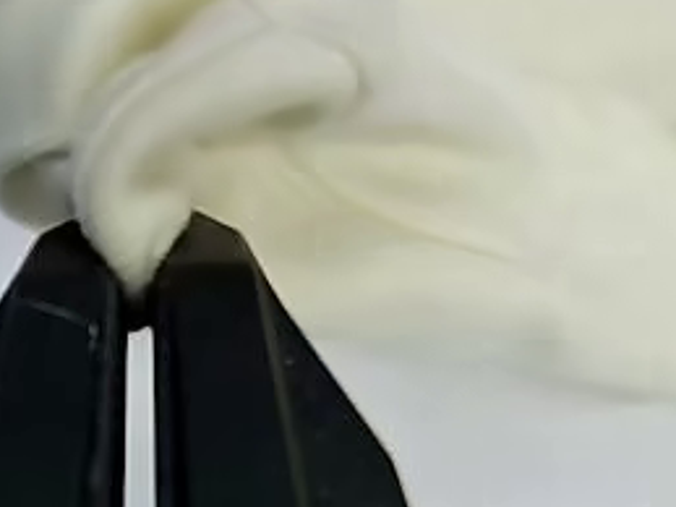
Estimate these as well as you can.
### Tell me the distance between the camera and the point at [58, 260].
A: 5.7 inches
B: 2.9 inches
C: 1.4 inches
D: 0.7 inches
B

### Measure the point at [58, 260] to the point at [155, 74], straight line.
A: 0.1 inches
B: 0.4 inches
C: 0.2 inches
D: 0.9 inches
D

### How far apart, point to point, are the point at [58, 408] and the point at [184, 354]?
0.5 inches

### what is distance of the point at [131, 14] to the camera
A: 3.2 inches
B: 2.0 inches
C: 1.2 inches
D: 5.2 inches
A

